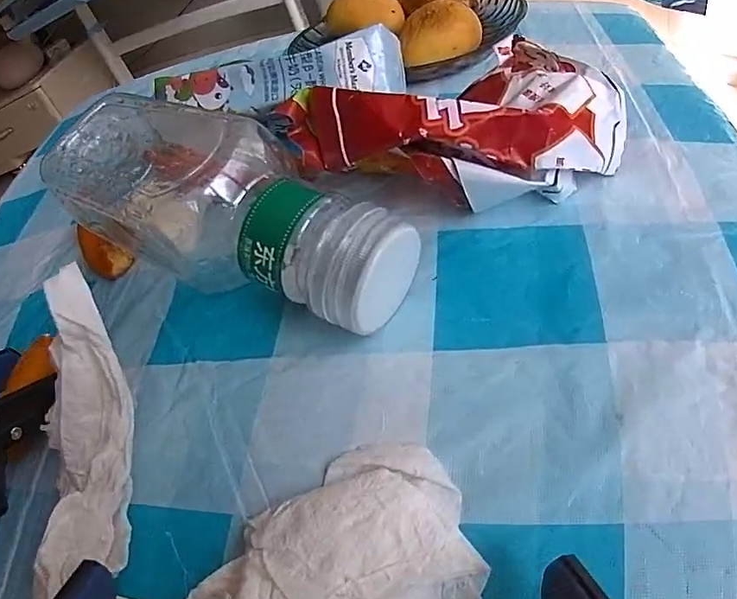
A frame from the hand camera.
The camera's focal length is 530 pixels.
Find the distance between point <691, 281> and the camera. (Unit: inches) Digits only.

6.2

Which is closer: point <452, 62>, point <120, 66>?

point <452, 62>

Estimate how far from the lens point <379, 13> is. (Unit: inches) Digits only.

12.3

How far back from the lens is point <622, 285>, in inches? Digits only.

6.4

